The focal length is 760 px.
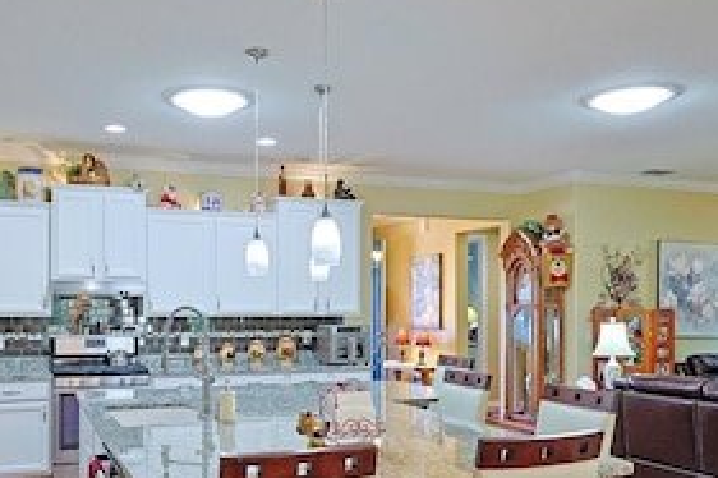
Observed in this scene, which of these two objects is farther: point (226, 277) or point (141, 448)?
point (226, 277)

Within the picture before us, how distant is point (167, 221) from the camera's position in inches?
251

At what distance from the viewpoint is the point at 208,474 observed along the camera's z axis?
2309 millimetres

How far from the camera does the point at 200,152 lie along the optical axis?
6.44 metres

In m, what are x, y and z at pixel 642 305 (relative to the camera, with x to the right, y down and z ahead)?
(2.94, 0.74, 8.32)

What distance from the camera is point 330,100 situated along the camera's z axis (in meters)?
5.02

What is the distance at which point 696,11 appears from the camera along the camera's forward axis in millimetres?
3695

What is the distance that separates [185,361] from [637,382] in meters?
3.61

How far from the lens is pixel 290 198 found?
22.6 ft

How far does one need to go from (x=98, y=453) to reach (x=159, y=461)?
1022 mm

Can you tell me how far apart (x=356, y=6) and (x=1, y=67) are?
2.09 metres

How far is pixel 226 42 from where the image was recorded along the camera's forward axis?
3861 mm

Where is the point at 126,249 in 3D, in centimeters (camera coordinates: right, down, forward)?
(-194, 10, 613)

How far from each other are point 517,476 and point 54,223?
4818 mm

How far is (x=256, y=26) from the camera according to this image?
3.67 metres

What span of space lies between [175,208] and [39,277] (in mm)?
1286

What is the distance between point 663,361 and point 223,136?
5.12 metres

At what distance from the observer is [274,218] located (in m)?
6.79

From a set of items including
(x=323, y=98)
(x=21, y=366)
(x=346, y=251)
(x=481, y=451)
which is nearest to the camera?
(x=481, y=451)

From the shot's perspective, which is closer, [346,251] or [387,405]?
[387,405]

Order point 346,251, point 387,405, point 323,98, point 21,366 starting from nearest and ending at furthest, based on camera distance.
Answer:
point 387,405, point 323,98, point 21,366, point 346,251

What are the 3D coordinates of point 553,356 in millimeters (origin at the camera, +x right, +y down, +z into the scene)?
(1969, 1246, 8041)

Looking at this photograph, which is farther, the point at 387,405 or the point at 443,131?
the point at 443,131
